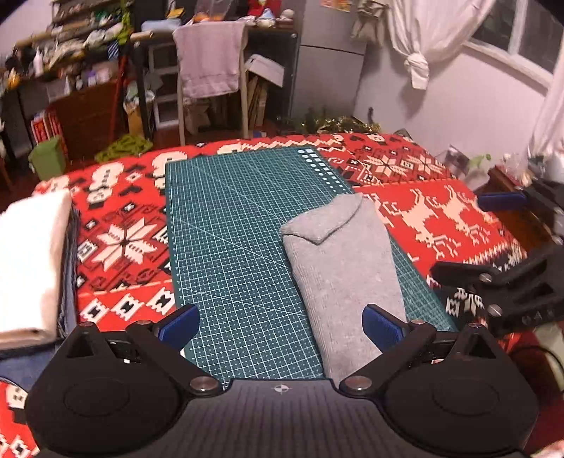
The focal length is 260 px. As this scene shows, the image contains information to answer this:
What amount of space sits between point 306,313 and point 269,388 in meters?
0.217

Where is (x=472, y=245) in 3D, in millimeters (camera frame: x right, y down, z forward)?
(337, 1, 368)

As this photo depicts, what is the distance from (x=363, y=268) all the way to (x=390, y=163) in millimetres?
361

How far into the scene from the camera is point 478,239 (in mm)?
379

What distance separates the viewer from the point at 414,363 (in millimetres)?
68

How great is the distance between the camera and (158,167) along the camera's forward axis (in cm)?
44.0

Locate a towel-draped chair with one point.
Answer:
(211, 70)

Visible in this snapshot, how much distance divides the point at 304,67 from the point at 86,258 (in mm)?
1682

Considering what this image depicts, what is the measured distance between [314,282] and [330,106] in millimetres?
1819

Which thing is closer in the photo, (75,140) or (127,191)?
(127,191)

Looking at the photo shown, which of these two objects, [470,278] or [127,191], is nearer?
[470,278]

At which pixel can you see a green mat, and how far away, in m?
[229, 229], 0.342 m

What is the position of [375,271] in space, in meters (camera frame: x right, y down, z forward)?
(0.101, 0.028, 0.267)

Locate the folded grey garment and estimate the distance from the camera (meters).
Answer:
(343, 262), 0.270 meters

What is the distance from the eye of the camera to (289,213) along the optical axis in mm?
376

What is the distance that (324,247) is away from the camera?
28.1 centimetres

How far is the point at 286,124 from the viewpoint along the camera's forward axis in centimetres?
170.3

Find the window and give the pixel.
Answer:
(521, 31)

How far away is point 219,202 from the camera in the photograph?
379 mm

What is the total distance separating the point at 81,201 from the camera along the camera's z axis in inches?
14.12
